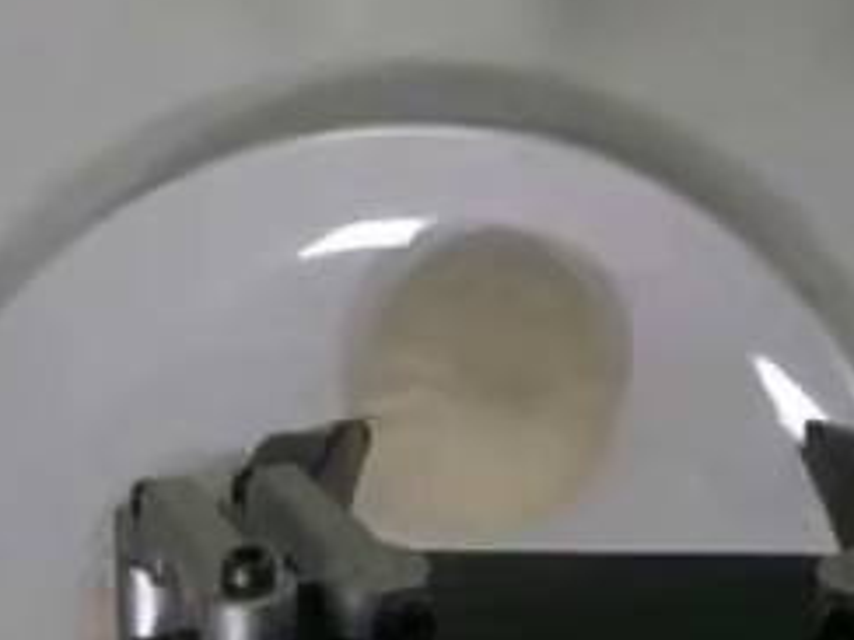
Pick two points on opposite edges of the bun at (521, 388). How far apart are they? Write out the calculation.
Physical size: about 8.1 cm
Edge pixels: (351, 388), (624, 388)
Apparent size = 624 - 351 = 273 px
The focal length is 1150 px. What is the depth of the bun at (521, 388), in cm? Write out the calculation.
Depth = focal length * physical size / apparent size = 1150 * 8.1 / 273 = 34.1 cm
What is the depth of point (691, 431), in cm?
34.8
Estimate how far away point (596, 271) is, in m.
0.34
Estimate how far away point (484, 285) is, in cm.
33.8
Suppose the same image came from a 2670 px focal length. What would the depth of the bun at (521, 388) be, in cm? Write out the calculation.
Depth = focal length * physical size / apparent size = 2670 * 8.1 / 273 = 79.2 cm
